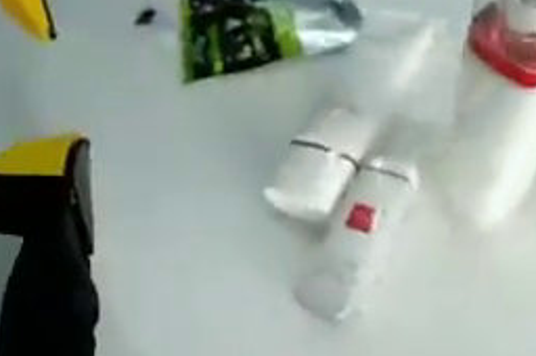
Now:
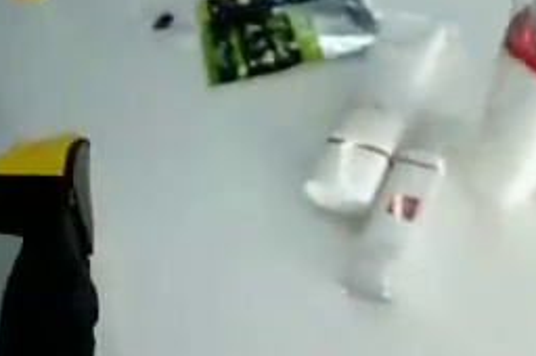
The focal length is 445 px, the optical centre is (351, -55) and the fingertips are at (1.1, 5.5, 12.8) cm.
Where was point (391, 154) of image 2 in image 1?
[358, 160]
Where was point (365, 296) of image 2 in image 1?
[321, 312]
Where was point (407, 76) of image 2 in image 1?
[385, 76]
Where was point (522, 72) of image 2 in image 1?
[491, 75]
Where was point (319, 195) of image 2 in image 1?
[279, 201]
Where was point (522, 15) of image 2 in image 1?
[487, 12]
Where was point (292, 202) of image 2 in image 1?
[257, 207]
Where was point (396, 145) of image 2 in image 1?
[364, 151]
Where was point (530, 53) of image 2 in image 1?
[499, 55]
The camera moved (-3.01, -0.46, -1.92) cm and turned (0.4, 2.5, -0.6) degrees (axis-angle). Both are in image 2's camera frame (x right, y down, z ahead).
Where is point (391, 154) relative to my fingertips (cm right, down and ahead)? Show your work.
Match in image 1: (358, 160)
Lens distortion: significant, but it mostly cancels in the depth
Corrected for the turn = (358, 160) rotated by (-0.4, -2.5, 0.6) degrees = (336, 164)
Parallax in x = 336 − 391 = -55 px
Pixels from centre = 336 − 351 = -15 px
Depth = (focal length × move right − pixels from centre × move ahead) / parallax = (445 × (-3.01) − (-15) × (-1.92)) / (-55) = (-1339.45 − 28.8) / (-55) = -1368.25 / (-55) = 24.9 cm
Right of the camera ≈ 2.4 cm
Down from the camera ≈ 12.7 cm
Offset = (right, down, depth) − fingertips = (2.4, 12.7, 24.9) − (1.1, 5.5, 12.8) = (1.3, 7.2, 12.1) cm
Would the fingertips close on that exact spot? no
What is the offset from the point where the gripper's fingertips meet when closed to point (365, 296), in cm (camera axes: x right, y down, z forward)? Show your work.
Match in image 1: (321, 312)
Lens distortion: too large to triangulate
Estimated depth ≈ 17.5 cm
Right of the camera ≈ 0.7 cm
Down from the camera ≈ 17.9 cm
Offset = (right, down, depth) − fingertips = (0.7, 17.9, 17.5) − (1.1, 5.5, 12.8) = (-0.4, 12.4, 4.7) cm
Would the fingertips close on that exact spot? no
